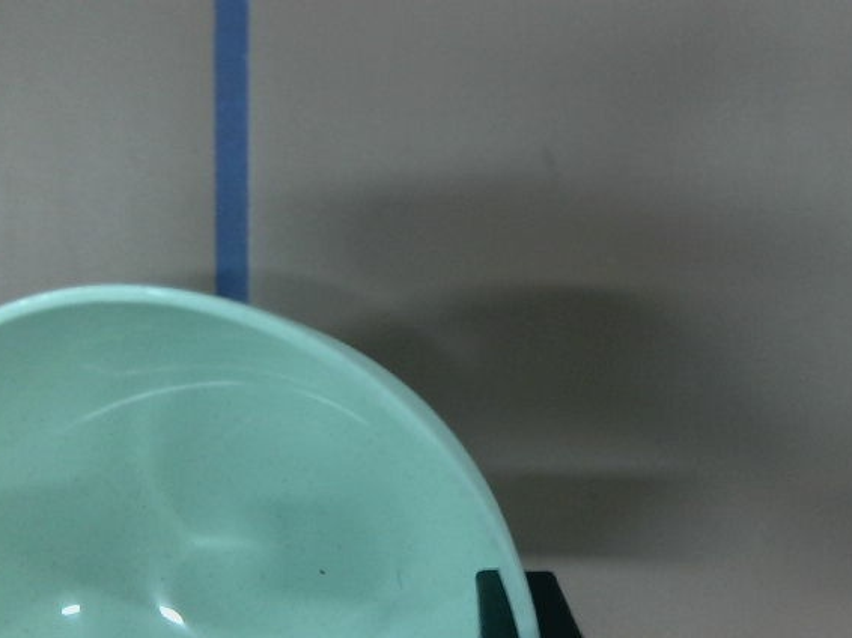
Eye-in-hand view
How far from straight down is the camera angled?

roughly 9°

